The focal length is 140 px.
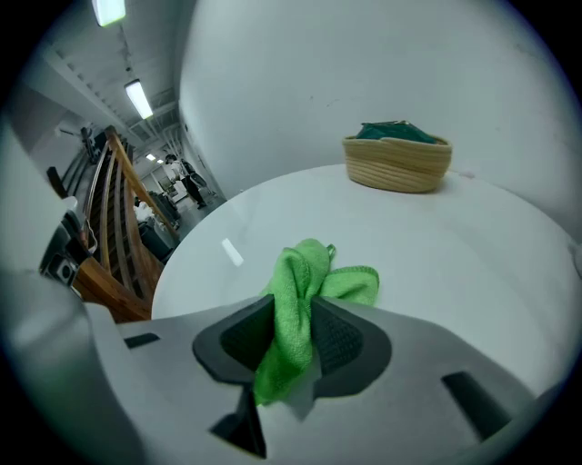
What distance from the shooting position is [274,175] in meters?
0.823

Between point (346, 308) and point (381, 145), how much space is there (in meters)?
0.237

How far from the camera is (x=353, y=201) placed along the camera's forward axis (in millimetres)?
220

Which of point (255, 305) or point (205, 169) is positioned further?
point (205, 169)

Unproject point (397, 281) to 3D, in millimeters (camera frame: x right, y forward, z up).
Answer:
(102, 107, -50)

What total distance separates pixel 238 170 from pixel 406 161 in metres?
1.354

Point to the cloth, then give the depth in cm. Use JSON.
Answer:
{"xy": [306, 289], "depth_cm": 10.8}

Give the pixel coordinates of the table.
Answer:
(482, 245)

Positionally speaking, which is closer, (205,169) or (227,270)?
(227,270)

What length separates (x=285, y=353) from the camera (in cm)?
8.3

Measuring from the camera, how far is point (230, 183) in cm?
173.9

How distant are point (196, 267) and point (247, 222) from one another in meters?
0.130

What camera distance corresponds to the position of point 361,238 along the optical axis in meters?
0.159

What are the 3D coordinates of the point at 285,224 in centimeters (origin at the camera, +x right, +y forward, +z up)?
(-1.0, 22.6, 0.7)

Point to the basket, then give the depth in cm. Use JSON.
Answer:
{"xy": [396, 160], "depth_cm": 17.0}

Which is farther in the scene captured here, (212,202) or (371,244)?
(212,202)

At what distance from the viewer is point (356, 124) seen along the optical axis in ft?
1.042

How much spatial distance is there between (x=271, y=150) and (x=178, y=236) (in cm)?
250.7

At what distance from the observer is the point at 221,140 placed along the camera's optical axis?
1118 mm

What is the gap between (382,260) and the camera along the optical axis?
129 millimetres
